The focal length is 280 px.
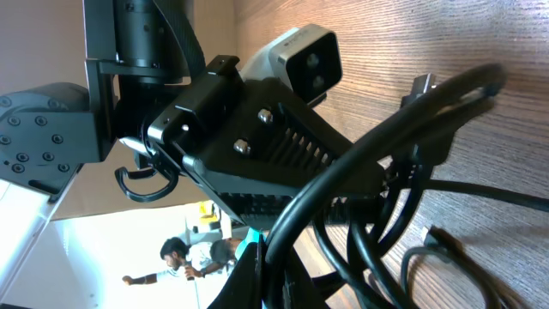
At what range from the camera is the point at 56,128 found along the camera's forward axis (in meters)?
0.173

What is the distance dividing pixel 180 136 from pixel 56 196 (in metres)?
0.128

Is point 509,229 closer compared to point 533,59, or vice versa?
point 533,59

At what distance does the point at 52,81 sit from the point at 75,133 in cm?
59.8

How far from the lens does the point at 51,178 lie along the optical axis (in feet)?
0.606

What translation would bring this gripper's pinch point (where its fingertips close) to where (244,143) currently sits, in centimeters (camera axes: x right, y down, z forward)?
(-1.3, -4.0, 3.9)

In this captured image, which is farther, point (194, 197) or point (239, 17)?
point (194, 197)

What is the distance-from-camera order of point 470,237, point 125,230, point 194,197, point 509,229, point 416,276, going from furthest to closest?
point 125,230 → point 194,197 → point 416,276 → point 470,237 → point 509,229

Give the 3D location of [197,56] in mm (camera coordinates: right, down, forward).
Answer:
(-48, -63, 178)

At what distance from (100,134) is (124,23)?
0.242ft

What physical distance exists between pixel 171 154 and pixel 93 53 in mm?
104

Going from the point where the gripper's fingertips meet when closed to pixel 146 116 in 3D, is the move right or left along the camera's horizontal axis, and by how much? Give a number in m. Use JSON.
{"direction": "left", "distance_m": 0.087}

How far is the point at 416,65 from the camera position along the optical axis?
0.676ft

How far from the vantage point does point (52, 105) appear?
0.564 feet

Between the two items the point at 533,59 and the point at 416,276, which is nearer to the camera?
the point at 533,59

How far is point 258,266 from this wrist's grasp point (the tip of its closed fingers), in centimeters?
2.1

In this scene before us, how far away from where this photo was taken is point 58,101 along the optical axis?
0.174m

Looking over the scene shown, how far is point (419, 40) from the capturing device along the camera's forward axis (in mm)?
201

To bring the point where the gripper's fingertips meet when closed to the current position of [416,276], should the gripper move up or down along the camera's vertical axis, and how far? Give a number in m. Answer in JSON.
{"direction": "down", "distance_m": 0.070}

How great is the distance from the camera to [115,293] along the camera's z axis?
2.689 meters

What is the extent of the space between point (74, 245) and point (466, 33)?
10.494 feet

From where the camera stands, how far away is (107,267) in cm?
263.3

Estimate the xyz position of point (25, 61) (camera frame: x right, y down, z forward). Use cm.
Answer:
(-53.5, -20.1, 59.8)

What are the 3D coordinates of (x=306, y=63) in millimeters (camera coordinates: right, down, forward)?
(22, -57, 173)

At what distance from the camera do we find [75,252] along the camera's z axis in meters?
2.556

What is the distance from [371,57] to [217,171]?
195 millimetres

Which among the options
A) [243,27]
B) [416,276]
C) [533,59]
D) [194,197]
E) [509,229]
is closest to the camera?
[533,59]
